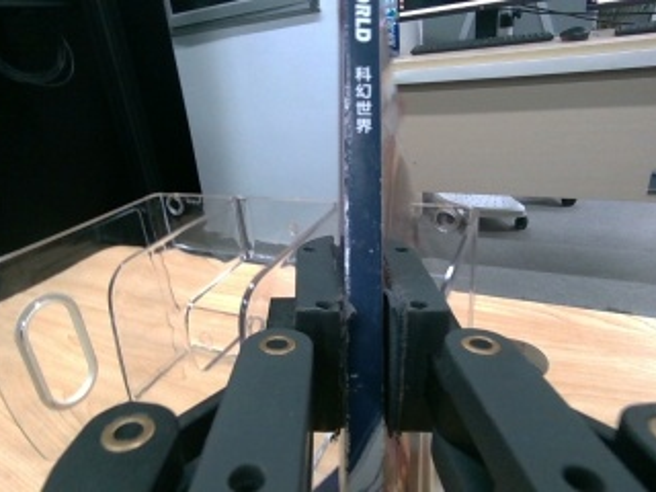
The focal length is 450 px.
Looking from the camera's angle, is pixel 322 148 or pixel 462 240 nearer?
pixel 462 240

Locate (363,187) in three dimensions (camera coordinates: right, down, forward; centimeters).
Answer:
(0.7, -1.1, 8.7)

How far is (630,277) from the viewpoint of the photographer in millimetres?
1477

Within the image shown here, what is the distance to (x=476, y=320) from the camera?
0.377 m

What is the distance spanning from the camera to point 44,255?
261 millimetres

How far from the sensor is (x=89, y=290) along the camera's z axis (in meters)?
0.290

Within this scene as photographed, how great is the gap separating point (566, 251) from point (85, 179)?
5.702ft

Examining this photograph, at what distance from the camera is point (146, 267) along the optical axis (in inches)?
9.85

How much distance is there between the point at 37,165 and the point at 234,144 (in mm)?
684

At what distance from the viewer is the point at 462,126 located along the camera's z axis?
1357 mm

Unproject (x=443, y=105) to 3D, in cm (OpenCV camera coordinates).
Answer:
(34.7, -42.3, 135.3)

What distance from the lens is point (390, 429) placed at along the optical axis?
0.084 metres

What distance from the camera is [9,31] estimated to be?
1231mm

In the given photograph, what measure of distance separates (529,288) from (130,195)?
144.9cm

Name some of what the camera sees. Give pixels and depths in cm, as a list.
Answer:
- oval cut-out (56, 349): 27.4 cm

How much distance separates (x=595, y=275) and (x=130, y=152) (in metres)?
1.643

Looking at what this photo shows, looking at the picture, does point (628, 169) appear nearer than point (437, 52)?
Yes

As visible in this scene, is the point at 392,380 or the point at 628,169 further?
the point at 628,169
